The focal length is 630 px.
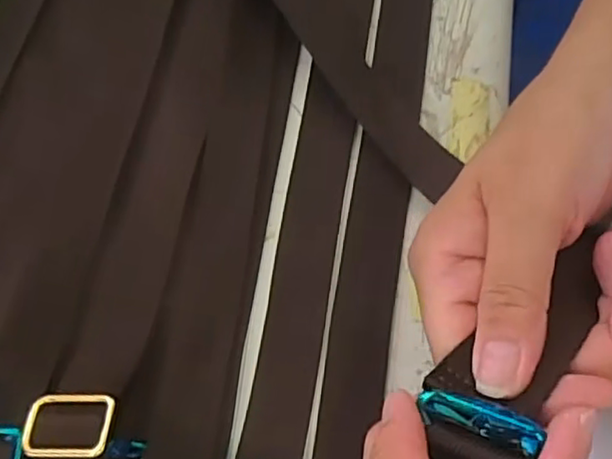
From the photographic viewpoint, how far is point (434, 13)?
416 mm

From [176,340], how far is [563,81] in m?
0.236

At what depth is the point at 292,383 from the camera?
35.5 cm

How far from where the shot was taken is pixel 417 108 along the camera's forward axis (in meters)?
0.392

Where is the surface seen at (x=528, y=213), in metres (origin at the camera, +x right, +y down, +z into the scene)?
(0.076, -0.006, 0.212)

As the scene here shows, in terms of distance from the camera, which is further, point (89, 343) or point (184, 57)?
point (184, 57)

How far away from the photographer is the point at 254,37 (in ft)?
1.291

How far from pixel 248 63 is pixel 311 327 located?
165 mm

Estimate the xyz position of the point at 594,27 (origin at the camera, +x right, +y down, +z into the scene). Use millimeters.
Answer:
(131, -92, 282)

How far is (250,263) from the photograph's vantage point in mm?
373

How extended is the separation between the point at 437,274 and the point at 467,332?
0.023 m

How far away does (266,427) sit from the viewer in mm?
345

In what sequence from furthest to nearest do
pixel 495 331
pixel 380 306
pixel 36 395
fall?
pixel 380 306, pixel 36 395, pixel 495 331

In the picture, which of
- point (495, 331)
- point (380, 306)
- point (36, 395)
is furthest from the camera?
point (380, 306)

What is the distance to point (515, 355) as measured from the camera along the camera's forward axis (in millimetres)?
205

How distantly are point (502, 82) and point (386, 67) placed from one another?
0.241ft

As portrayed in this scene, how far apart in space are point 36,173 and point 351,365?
0.734 ft

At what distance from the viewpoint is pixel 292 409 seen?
1.148 ft

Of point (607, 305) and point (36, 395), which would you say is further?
point (36, 395)

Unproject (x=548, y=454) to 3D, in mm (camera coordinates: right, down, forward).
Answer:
(72, 67, 186)

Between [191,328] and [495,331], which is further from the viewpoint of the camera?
[191,328]

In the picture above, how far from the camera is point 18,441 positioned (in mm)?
320

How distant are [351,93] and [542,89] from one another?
0.163 meters
